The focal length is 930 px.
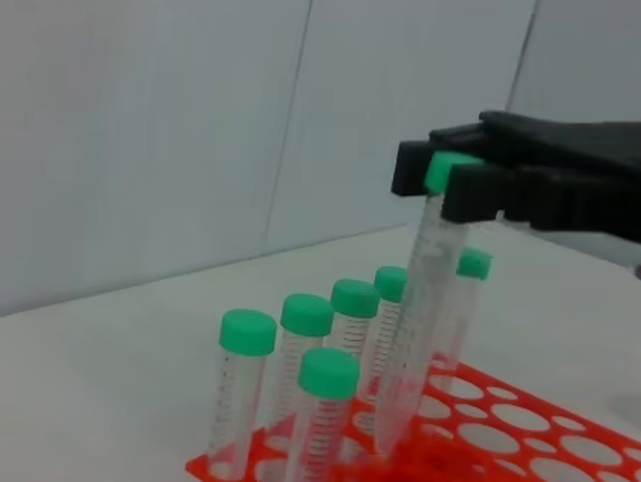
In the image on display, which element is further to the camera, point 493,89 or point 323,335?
point 493,89

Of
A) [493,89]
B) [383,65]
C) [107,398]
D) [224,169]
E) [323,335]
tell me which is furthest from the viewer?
[493,89]

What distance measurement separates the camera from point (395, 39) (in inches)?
31.71

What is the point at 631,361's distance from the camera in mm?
715

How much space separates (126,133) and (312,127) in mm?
198

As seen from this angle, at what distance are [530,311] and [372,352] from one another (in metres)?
0.383

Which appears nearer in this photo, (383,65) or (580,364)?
(580,364)

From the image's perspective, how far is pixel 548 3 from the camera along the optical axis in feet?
3.201

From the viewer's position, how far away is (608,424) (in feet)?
1.980

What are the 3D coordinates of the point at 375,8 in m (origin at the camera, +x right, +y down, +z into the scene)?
(0.043, -0.186, 0.766)

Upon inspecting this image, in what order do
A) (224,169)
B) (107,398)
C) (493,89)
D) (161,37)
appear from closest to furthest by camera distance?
(107,398) < (161,37) < (224,169) < (493,89)

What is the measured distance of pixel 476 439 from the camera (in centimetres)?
45.8

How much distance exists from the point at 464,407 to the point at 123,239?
27.6 centimetres

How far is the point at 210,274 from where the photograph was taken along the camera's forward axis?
0.705 metres

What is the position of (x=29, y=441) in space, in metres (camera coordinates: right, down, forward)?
(-0.141, 0.098, 0.442)

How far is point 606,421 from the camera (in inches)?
23.94

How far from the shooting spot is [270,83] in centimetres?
69.4

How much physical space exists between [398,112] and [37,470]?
52.3 cm

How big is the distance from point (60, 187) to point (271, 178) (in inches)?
8.15

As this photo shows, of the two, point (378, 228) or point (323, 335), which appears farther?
point (378, 228)

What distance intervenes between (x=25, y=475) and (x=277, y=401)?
0.424 ft

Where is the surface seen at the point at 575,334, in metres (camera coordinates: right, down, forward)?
(0.199, 0.074, 0.748)

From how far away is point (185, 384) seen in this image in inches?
20.90
